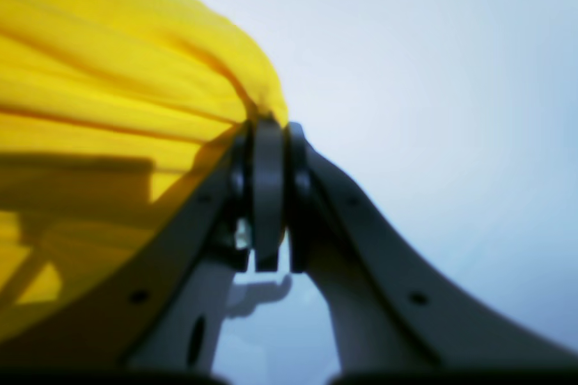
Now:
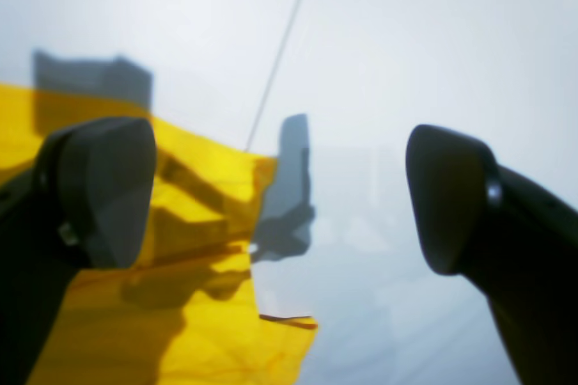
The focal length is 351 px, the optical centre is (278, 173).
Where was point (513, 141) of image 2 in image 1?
[441, 55]
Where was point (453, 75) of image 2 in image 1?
out of view
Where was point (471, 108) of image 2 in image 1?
[389, 15]
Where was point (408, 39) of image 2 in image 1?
out of view
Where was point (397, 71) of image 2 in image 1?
out of view
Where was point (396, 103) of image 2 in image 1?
[308, 1]
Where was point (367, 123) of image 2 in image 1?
[281, 22]
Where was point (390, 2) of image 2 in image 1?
out of view
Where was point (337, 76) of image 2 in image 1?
out of view
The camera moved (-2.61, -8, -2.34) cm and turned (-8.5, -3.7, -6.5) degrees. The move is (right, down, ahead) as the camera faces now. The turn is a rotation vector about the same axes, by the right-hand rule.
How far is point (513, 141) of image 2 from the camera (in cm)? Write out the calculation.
Match in image 1: (441, 55)
Lens distortion: small
Without the rotation = (441, 55) rotated by (8.5, 3.7, 6.5) degrees = (498, 11)
Disparity in y = 11 - 141 = -130 px
Pixels from centre = 11 - 173 = -162 px
Depth = (focal length * move down - pixels from centre * move ahead) / disparity = (351 * (-8) - (-162) * (-2.34)) / (-130) = (-2808 - 379.08) / (-130) = -3187.08 / (-130) = 24.5 cm
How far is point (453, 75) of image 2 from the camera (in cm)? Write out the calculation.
Match in image 1: out of view, so can't triangulate
Depth ~ 20.8 cm
